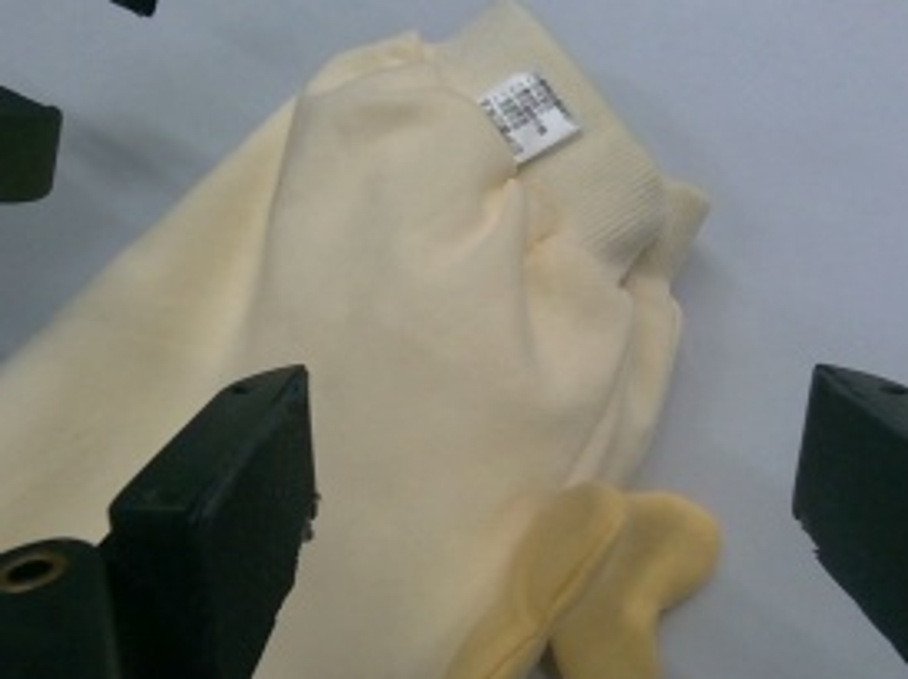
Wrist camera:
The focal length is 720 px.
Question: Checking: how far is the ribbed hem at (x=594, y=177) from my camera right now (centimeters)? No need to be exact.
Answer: 15 cm.

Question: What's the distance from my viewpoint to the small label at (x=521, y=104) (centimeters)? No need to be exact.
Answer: 16 cm.

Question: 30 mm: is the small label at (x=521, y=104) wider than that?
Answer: No.

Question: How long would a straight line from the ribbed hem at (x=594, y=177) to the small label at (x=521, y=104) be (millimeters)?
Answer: 23 mm.

